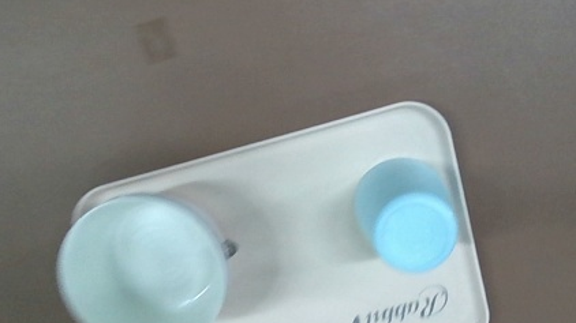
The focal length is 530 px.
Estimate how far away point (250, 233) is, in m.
0.43
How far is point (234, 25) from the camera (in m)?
0.39
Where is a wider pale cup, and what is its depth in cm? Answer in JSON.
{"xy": [144, 273], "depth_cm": 42.1}
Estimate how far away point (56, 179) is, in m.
0.42
